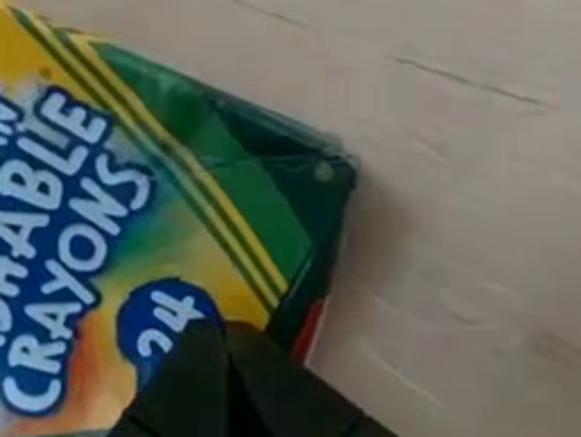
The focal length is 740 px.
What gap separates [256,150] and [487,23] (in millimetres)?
40

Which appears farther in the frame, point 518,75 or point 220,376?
point 518,75

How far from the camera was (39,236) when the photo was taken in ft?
0.352

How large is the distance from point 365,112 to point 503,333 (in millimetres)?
40

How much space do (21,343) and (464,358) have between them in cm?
6.6

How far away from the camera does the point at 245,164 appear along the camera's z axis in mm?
107

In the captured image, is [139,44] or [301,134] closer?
[301,134]

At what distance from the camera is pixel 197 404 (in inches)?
2.99

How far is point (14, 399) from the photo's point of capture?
0.359 ft

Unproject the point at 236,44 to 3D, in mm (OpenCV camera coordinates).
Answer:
(-10, -31, 131)

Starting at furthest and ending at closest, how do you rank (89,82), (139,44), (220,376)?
1. (139,44)
2. (89,82)
3. (220,376)

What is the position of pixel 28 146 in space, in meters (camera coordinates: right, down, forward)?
(-0.040, -0.011, 0.106)

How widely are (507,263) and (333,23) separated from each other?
1.87 inches

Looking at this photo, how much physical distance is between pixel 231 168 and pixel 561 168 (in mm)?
46

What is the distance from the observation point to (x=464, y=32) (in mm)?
118

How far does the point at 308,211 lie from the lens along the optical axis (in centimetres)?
11.0

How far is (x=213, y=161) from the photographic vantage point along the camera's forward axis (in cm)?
10.7

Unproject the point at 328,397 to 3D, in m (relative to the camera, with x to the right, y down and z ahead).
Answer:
(0.004, 0.020, 0.082)

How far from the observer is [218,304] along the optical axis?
0.108 metres

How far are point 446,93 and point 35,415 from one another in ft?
0.265

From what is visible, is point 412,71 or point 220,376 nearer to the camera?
point 220,376

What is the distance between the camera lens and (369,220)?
11.9cm

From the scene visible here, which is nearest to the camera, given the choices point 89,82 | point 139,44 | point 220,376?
point 220,376
